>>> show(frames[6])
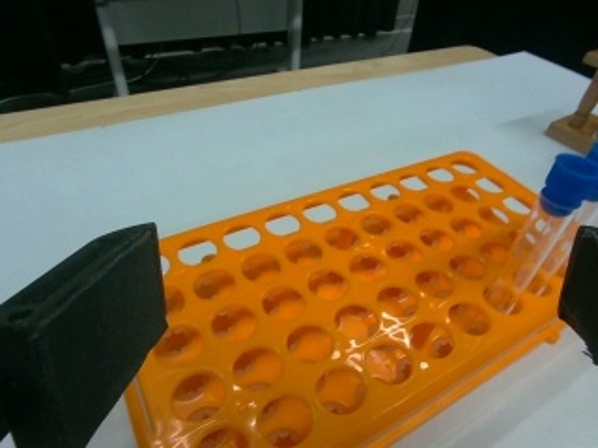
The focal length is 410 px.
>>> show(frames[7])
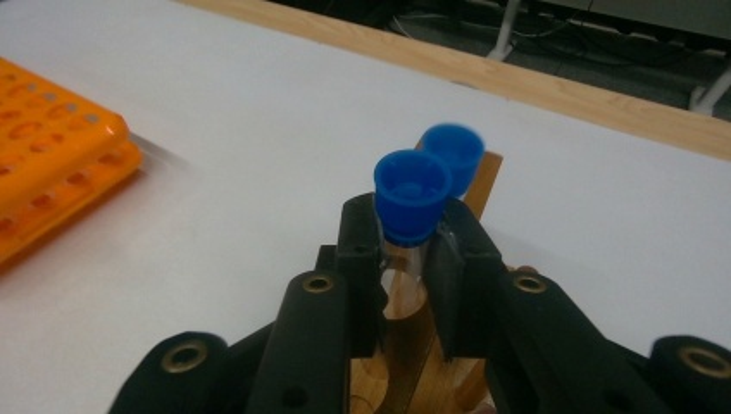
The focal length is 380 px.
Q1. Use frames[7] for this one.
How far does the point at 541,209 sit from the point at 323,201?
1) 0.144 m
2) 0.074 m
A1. 1

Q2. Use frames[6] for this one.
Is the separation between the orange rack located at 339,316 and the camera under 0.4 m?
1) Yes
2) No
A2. 1

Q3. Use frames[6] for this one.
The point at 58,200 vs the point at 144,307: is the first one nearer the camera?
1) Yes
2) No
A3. 2

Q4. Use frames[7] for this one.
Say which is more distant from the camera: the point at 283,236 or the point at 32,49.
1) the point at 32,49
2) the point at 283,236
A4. 1

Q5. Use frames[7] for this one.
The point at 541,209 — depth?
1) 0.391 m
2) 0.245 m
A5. 2

